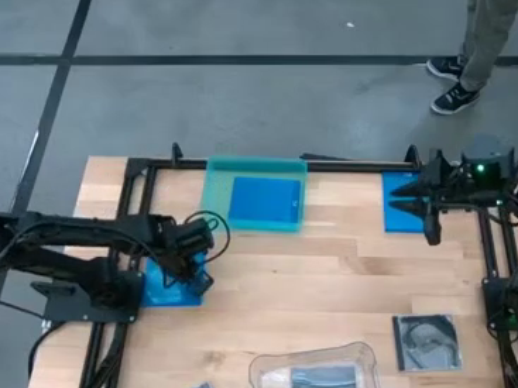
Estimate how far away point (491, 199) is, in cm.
76.0
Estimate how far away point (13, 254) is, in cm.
70.1
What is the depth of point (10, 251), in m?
0.693
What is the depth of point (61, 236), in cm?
72.4
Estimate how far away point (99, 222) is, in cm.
77.7
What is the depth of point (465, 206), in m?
0.789
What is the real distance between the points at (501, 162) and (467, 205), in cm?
10.4
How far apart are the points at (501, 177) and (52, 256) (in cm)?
79.1
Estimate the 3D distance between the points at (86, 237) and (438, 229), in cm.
59.4
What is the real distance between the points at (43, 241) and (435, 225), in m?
0.642
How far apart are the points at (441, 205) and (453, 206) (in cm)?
2.2
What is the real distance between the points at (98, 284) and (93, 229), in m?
0.178
